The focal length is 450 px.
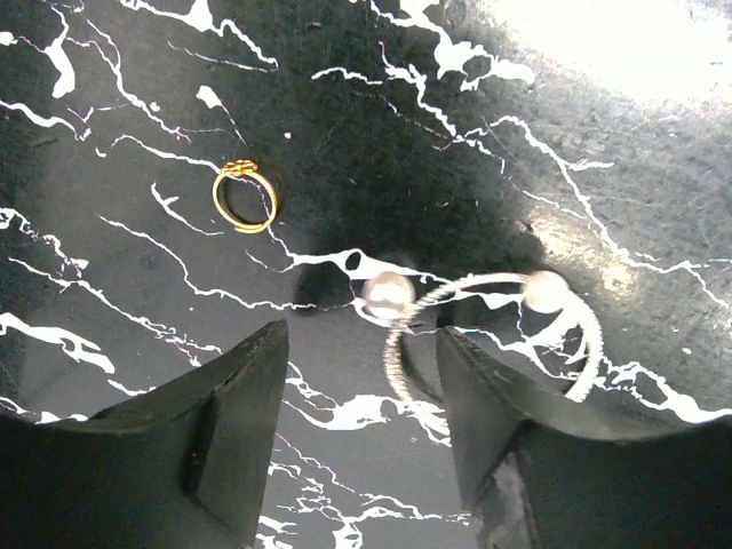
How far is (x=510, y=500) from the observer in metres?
0.07

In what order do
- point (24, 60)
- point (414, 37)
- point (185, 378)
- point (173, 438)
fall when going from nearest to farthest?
1. point (173, 438)
2. point (185, 378)
3. point (414, 37)
4. point (24, 60)

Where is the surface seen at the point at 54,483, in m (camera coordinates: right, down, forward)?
(-0.031, 0.020, 0.044)

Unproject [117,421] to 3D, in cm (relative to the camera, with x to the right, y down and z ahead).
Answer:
(-3.7, 2.1, 6.5)

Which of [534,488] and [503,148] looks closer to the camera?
[534,488]

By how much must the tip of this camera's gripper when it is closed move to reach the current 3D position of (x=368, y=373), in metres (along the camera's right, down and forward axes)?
(0.002, 0.015, 0.015)

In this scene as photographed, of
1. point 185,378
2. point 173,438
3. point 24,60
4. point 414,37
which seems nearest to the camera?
point 173,438

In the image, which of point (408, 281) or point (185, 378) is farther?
point (408, 281)

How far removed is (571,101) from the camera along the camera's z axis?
116 mm

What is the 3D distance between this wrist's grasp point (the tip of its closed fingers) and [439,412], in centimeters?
4.5

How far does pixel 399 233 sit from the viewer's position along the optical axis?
0.14 meters

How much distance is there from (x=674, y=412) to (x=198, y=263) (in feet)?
0.56

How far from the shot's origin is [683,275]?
0.425 ft

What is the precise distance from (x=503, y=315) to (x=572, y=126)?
60 millimetres

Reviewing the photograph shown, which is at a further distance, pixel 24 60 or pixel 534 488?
pixel 24 60

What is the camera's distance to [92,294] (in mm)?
171

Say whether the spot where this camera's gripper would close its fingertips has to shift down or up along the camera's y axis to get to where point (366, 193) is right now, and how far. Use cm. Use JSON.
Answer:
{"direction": "up", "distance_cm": 4.5}

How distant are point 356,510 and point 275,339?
11.2cm

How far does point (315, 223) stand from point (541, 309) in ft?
0.25

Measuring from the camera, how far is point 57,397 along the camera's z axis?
7.85 inches

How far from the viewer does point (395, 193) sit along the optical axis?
0.439 feet

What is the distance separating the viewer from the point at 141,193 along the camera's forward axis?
0.487 feet

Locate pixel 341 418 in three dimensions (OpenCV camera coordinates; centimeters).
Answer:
(-1.0, 5.5, 17.5)

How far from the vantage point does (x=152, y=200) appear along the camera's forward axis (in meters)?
0.15

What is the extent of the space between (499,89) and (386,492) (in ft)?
0.53

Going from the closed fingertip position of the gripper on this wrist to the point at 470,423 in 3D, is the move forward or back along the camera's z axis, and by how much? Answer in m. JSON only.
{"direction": "back", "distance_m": 0.046}

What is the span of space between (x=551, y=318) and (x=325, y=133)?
9.1cm
